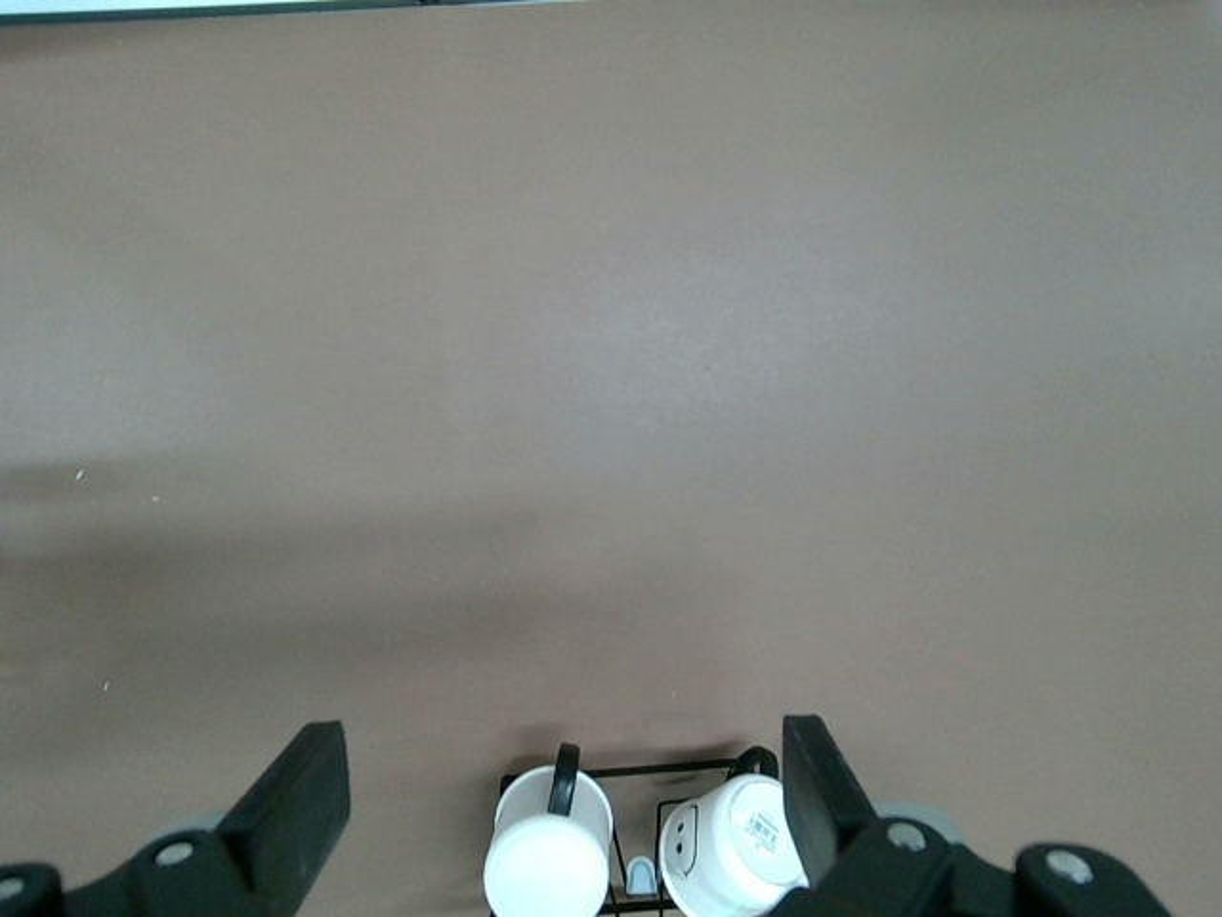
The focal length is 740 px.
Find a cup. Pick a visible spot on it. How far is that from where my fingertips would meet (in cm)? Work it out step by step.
Where the fingertips would meet: pixel (567, 730), depth ≈ 16.4 cm
Cup: pixel (545, 868), depth ≈ 50.6 cm
Ahead = object depth − fingertip depth = 50.6 − 16.4 = 34.2 cm
Right of the fingertips ≈ -3.8 cm
Down from the fingertips ≈ 22.0 cm
Distance = √(ahead² + right² + down²) = √(34.2² + (-3.8)² + 22.0²) = 40.8 cm
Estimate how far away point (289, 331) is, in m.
0.62
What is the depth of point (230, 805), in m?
0.65
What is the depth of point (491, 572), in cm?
64.0
